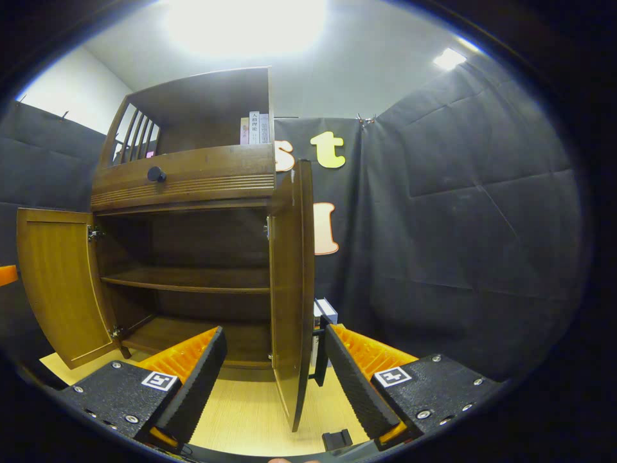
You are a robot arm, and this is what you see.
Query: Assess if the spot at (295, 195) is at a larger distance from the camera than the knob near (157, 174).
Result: No.
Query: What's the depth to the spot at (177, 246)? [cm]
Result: 70.2 centimeters.
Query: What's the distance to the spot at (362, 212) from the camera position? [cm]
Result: 115.2 centimeters.
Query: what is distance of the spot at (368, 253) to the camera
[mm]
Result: 1098 millimeters.
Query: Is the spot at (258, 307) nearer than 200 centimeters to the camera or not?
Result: Yes.
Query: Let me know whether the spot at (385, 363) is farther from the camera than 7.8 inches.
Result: No.
